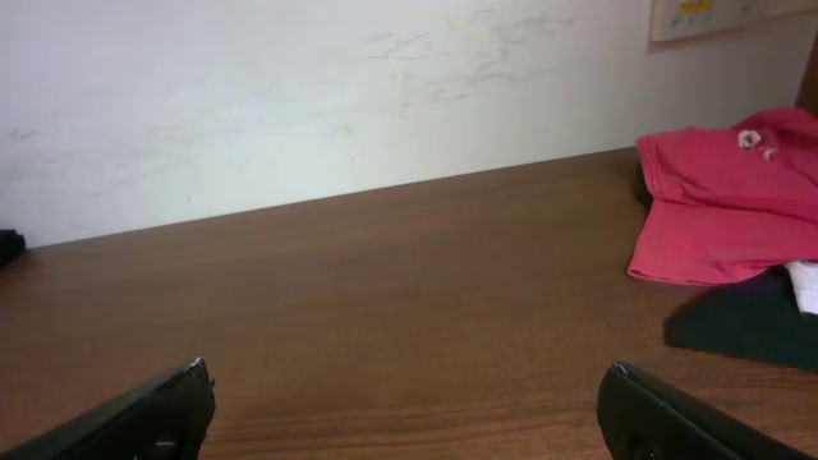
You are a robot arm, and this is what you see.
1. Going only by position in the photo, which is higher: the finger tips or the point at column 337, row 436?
the finger tips
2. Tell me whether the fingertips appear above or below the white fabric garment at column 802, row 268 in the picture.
below
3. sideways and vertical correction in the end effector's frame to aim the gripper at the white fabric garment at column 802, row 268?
right: 297 mm, down: 85 mm
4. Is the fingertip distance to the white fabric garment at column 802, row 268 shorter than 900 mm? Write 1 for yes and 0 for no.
1
